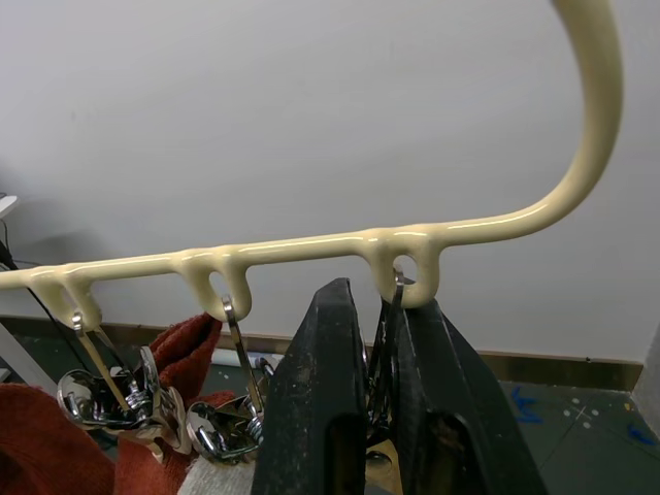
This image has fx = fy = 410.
(1) The spot at pixel 590,93 or the spot at pixel 122,264: which one is farther away from the camera?
a: the spot at pixel 590,93 b: the spot at pixel 122,264
Solution: b: the spot at pixel 122,264
(2) What's the range from the camera to the spot at pixel 349,353?
a: 6.8cm b: 3.5cm
Solution: a: 6.8cm
(3) Given 8.8cm, is the spot at pixel 152,363 nearer the camera than that?
a: No b: Yes
Solution: a: No
(4) How far back from the lens is the spot at pixel 401,455?
a: 13.6cm b: 9.7cm c: 19.0cm d: 6.9cm
Solution: d: 6.9cm
